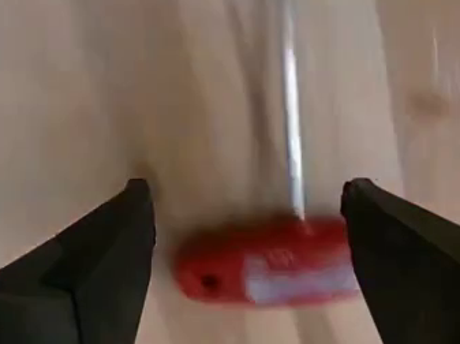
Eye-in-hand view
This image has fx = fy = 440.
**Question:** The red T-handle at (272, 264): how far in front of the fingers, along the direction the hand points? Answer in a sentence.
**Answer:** Measured along the approach axis, the fingertips are short of the red T-handle at (272, 264) by 0.011 m.

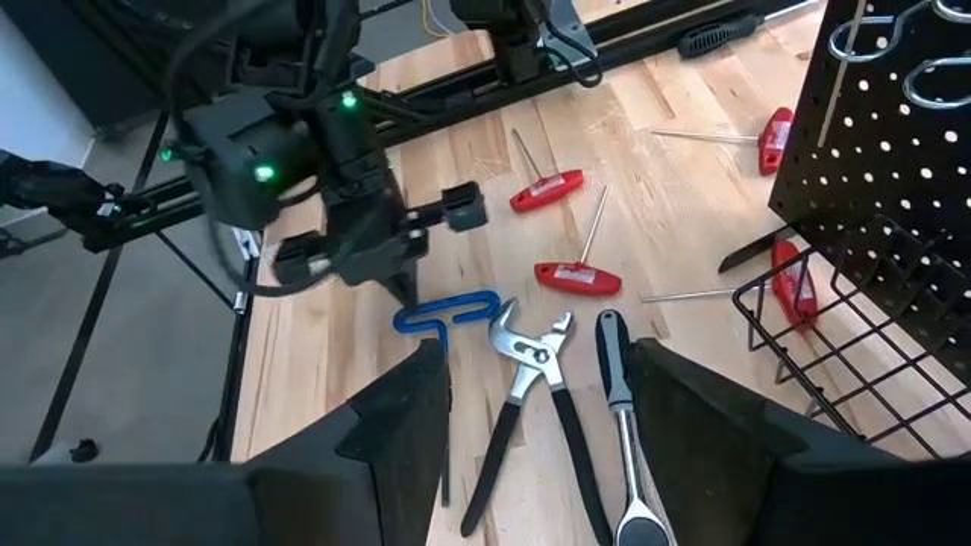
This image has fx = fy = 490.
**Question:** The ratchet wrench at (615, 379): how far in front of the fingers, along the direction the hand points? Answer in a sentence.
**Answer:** Measured along the approach axis, the fingertips are short of the ratchet wrench at (615, 379) by 0.218 m.

